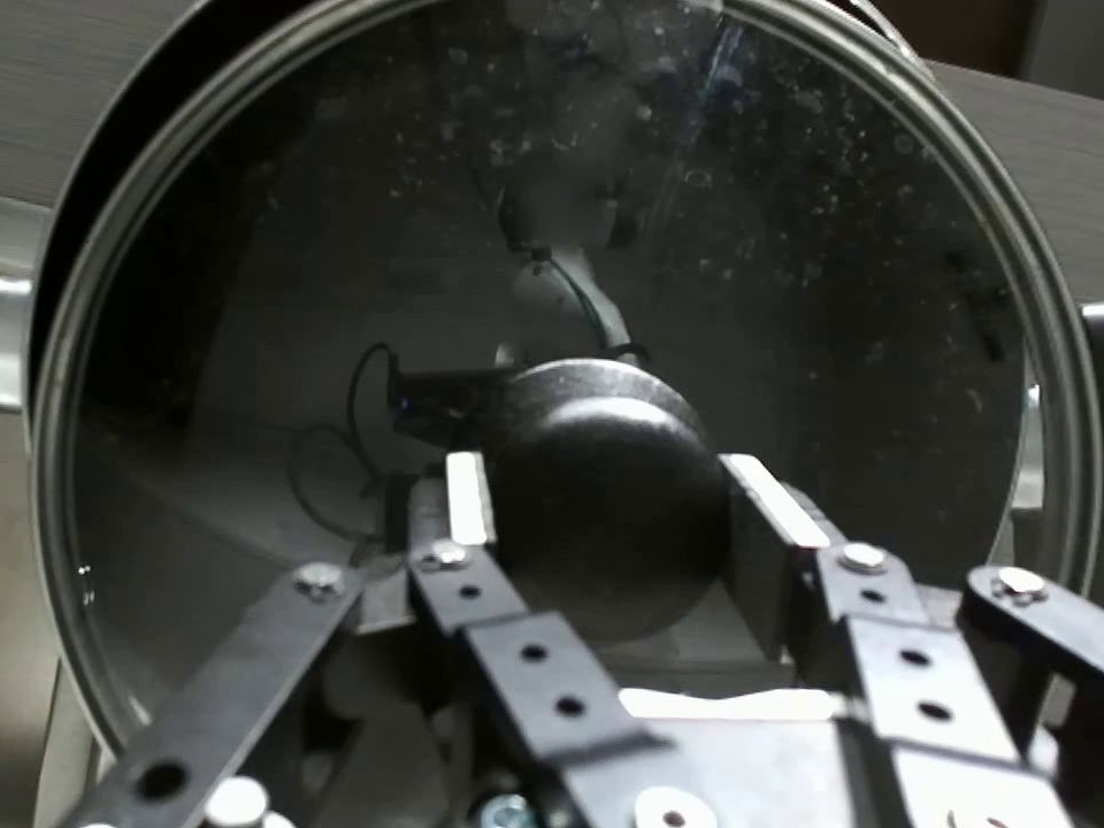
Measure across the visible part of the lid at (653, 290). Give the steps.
True size ≈ 23.9 cm
Endpoints: (38, 408), (1028, 219)
Size in pixels = √((1028 - 38)² + (408 - 219)²) = 1008 px
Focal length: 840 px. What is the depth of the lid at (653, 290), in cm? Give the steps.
Distance from the camera = focal length · true size / size in pixels = 840 · 23.9 / 1008 = 19.9 cm
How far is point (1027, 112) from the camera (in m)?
0.307
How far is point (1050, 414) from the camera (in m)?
0.206
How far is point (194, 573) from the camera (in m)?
0.217
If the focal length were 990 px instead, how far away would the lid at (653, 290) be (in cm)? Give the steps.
Distance from the camera = focal length · true size / size in pixels = 990 · 23.9 / 1008 = 23.5 cm
